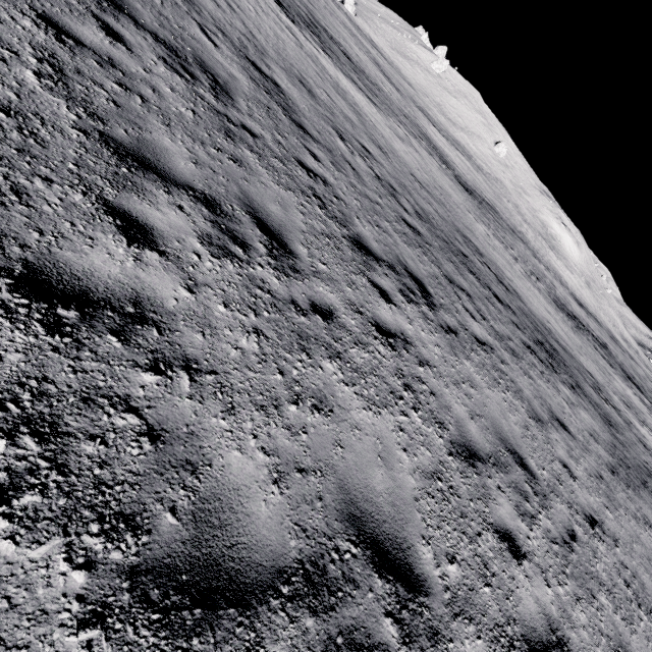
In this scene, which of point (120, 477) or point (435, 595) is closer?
point (120, 477)

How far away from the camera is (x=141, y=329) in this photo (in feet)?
8.57

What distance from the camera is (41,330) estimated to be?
2.15 meters

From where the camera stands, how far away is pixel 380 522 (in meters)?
3.12

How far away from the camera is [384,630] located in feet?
8.44

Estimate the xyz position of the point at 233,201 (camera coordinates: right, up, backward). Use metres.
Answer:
(-1.28, 1.73, -4.53)

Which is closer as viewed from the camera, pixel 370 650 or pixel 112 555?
pixel 112 555

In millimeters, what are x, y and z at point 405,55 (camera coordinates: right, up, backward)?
(17080, 57767, -69625)

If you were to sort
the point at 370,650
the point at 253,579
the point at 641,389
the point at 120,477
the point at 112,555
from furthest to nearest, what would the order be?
the point at 641,389 → the point at 370,650 → the point at 253,579 → the point at 120,477 → the point at 112,555

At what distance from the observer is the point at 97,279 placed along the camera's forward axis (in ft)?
8.54

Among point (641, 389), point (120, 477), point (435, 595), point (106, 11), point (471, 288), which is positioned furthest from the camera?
point (641, 389)

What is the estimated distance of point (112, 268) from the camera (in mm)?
2744

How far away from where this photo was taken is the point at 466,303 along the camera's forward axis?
364 inches

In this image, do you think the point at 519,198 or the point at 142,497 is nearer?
the point at 142,497

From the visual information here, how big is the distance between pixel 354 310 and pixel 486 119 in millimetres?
95816

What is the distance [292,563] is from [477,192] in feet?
135

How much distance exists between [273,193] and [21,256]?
3768 mm

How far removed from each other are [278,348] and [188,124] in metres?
3.84

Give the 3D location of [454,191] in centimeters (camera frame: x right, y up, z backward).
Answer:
(900, 943, -2277)

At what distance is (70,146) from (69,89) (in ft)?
3.37

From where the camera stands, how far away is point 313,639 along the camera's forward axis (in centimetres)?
221

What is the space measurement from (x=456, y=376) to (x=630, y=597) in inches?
189

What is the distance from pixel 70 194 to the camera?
9.43 ft
